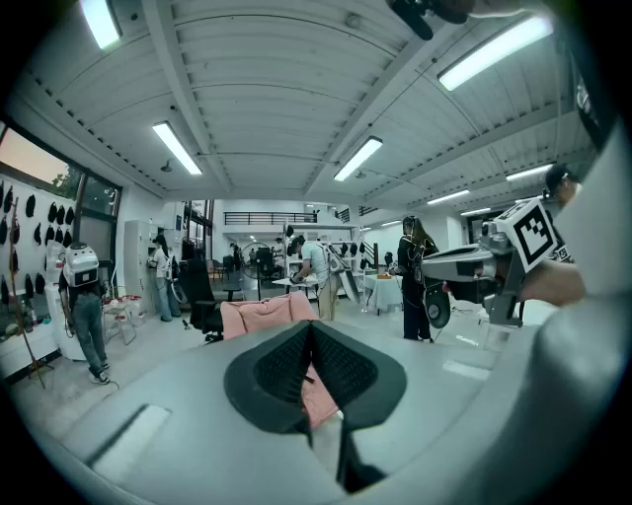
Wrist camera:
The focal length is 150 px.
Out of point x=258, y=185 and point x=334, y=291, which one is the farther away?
Point x=258, y=185, I'd say.
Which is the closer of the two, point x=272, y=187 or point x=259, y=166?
Closer: point x=259, y=166
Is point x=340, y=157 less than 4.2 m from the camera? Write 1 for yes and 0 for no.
1
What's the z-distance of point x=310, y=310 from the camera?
Somewhere near 1.09 m.
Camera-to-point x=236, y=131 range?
1.68 m, roughly.
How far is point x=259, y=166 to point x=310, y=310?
Straight line: 2.91 m.
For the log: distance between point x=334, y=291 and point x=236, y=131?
It's about 2.66 m.
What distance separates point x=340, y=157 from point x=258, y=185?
Best guess: 2.19 m.
